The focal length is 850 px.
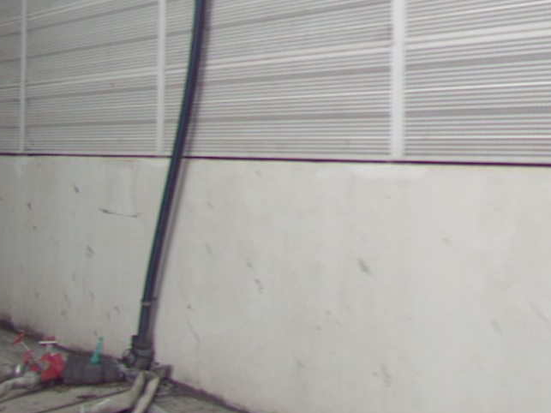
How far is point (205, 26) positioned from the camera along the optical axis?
190 inches

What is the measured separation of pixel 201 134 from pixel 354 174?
1.27m

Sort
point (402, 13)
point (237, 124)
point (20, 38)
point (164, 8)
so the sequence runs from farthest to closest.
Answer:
point (20, 38) > point (164, 8) > point (237, 124) > point (402, 13)

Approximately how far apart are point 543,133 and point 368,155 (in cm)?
97

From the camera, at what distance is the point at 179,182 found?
5.05m

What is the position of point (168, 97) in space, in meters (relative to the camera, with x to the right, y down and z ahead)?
(-0.60, -0.62, 5.15)

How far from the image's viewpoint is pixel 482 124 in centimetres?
329

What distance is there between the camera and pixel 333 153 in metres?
4.08

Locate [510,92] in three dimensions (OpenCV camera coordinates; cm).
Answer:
(90, -42, 319)

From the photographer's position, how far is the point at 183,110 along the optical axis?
5.04 m

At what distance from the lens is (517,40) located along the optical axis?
3.13 m

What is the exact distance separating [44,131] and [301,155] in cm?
288

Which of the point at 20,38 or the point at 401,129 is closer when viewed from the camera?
the point at 401,129

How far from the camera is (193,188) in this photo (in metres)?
4.99

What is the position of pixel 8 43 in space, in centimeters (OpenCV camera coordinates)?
(-199, -123, 695)

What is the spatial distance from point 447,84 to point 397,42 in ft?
1.18

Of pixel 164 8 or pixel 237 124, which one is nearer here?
pixel 237 124

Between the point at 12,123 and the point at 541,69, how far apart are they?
15.9 ft

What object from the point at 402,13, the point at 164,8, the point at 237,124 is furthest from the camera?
the point at 164,8

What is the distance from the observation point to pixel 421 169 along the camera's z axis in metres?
3.57

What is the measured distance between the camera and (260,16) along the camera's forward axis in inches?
174

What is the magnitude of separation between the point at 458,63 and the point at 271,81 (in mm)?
1232
